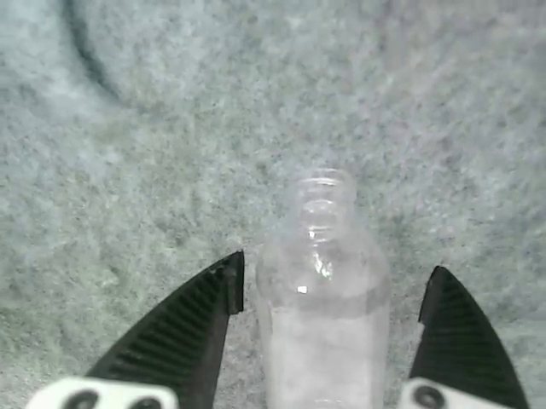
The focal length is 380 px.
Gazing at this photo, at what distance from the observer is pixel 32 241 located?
0.162 meters

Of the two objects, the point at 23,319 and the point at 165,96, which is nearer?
the point at 165,96

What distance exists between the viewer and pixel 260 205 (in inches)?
5.64

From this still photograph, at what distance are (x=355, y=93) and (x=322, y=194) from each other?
0.037 m

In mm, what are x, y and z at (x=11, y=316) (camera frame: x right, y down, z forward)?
(-127, 53, 181)

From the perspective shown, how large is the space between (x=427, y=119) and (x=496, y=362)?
2.93 inches

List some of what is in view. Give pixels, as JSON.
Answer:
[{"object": "uncapped clear bottle", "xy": [322, 332]}]

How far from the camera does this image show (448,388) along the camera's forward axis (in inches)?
3.02

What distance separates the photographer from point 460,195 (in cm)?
13.6

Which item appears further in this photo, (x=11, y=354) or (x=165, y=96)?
(x=11, y=354)

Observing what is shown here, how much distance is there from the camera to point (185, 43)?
4.87 inches

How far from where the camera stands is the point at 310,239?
14.8 cm

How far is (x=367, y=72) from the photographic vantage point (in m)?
0.121

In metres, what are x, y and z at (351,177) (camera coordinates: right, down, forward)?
(0.025, -0.010, 0.135)

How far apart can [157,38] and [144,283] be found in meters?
0.097

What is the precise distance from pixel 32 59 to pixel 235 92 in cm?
7.0

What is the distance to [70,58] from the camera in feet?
0.417

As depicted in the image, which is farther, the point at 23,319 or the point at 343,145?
the point at 23,319
